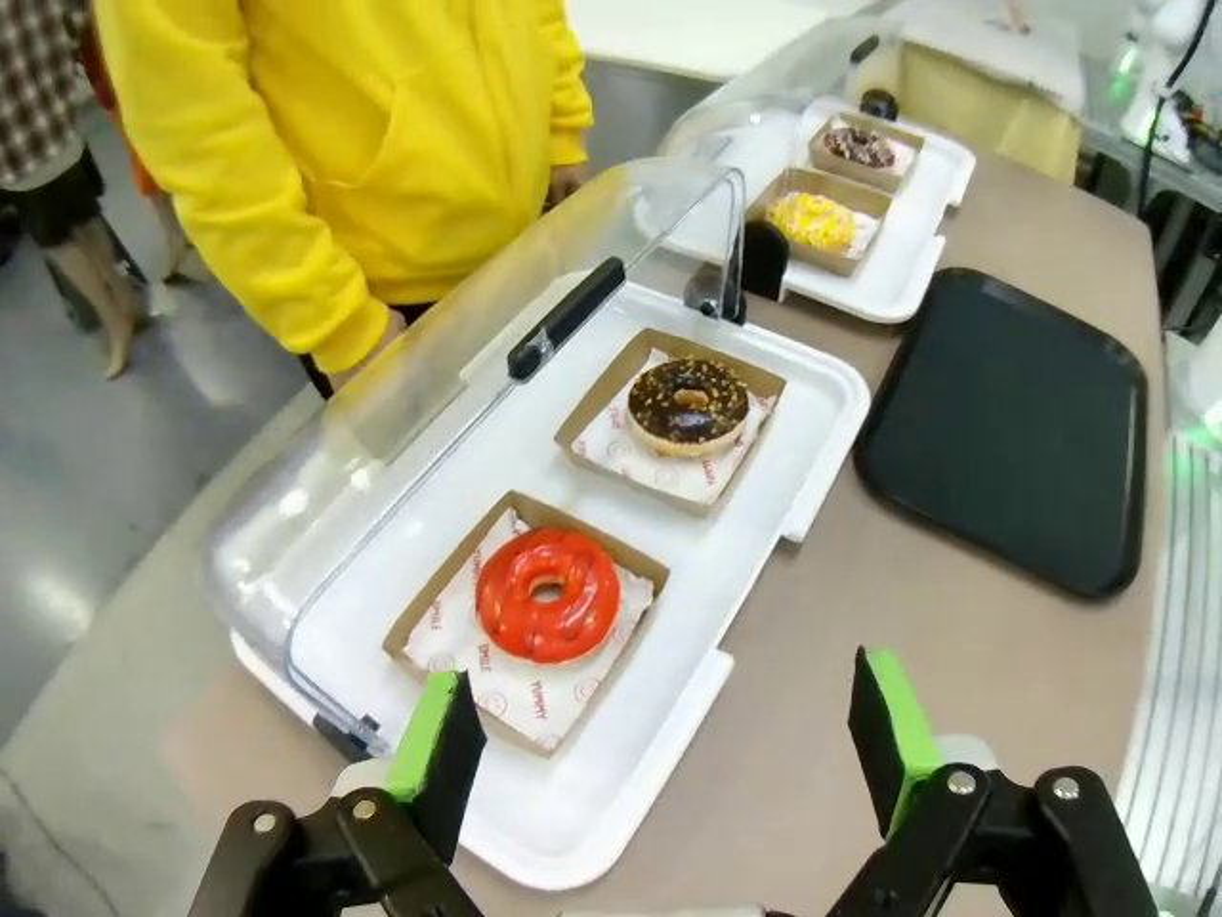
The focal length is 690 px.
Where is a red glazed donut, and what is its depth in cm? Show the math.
Location: (545, 631)
Opposite edges: (479, 586), (617, 605)
Size in pixels = √((617 - 479)² + (605 - 586)²) = 139 px
Real size ≈ 8.7 cm
Distance from the camera = focal length × real size / size in pixels = 690 × 8.7 / 139 = 43.2 cm
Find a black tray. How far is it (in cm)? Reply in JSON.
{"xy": [1003, 434], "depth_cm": 53.6}
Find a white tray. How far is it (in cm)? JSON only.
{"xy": [554, 820], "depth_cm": 37.0}
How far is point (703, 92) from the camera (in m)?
1.05
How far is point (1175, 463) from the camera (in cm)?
62.7
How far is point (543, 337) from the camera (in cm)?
32.0
